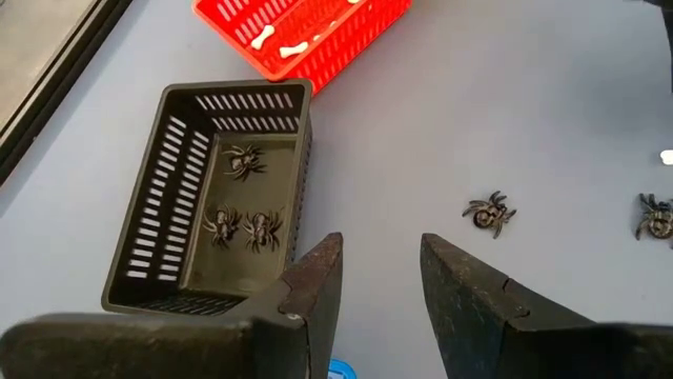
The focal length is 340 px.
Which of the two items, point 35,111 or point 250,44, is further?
point 35,111

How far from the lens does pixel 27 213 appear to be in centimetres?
31.1

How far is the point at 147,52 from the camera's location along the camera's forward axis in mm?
342

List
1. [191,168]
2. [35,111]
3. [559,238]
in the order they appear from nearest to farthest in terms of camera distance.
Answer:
[559,238]
[191,168]
[35,111]

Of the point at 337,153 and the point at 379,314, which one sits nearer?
the point at 379,314

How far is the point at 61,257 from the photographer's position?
0.288 metres

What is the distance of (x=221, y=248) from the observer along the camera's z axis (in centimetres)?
25.4

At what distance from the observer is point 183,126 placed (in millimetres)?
255

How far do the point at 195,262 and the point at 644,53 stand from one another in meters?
0.354

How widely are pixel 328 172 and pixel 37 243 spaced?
26.9cm

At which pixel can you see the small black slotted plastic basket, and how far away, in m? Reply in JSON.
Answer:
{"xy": [216, 215], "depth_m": 0.263}

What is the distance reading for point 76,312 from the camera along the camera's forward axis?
26.9 cm

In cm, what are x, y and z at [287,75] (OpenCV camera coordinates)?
(-3.4, -7.8, 22.5)

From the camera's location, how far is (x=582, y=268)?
20.3 centimetres

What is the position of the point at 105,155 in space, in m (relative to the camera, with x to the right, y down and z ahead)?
(-0.216, -0.035, 0.312)

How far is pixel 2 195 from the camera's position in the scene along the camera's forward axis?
324mm

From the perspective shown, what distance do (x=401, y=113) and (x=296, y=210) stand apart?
11.1cm

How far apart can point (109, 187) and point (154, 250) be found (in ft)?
0.365
